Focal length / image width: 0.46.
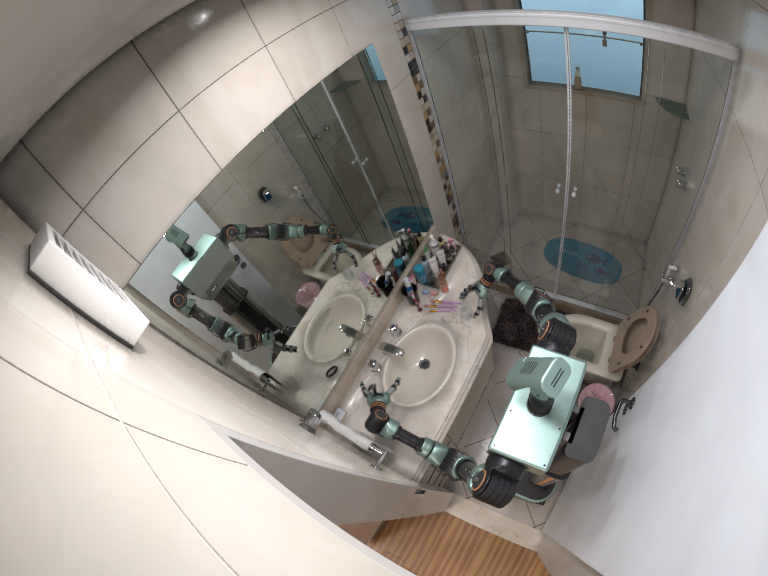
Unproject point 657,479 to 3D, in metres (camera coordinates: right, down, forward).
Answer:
(0.625, 0.438, 0.551)

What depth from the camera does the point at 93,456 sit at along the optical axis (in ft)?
0.405

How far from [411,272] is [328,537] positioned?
5.569 feet

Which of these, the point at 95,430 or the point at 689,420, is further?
the point at 689,420

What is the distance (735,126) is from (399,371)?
1865 mm

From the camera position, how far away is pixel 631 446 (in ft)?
2.858

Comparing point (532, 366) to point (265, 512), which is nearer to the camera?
point (265, 512)

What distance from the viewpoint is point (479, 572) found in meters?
1.639

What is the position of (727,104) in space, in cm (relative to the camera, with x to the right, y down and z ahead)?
(129.5, -69.2, 74.2)

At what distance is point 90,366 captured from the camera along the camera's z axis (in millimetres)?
229

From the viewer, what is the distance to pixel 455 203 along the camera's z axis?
86.12 inches

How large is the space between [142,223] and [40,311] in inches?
23.44

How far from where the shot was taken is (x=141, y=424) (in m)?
0.214

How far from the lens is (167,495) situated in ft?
0.489

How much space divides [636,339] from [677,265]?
0.464m

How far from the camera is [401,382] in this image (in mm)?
1731

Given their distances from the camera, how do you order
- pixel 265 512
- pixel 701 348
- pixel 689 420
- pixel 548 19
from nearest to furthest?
1. pixel 265 512
2. pixel 689 420
3. pixel 701 348
4. pixel 548 19

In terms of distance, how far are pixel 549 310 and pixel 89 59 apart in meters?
1.405

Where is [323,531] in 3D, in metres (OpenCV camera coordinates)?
(-0.051, 0.205, 0.245)

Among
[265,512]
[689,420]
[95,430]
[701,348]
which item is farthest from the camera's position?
[701,348]

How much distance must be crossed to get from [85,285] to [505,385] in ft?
7.957

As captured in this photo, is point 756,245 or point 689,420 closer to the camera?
point 756,245

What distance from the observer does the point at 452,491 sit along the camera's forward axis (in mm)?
2011
